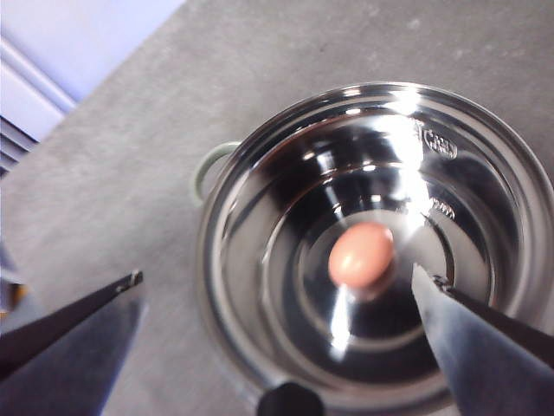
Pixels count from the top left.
[request] What distance separates the brown egg seen at (363, 253) from the camera? Report lengths in cm.
[reply] 29.8 cm.
[request] What's the brown egg seen at (363, 253)'s width? Report lengths in cm.
[reply] 4.5 cm.
[request] Give me the range from the camera to the steamer seen at (260, 156). Report lengths in cm.
[reply] 31.9 cm.
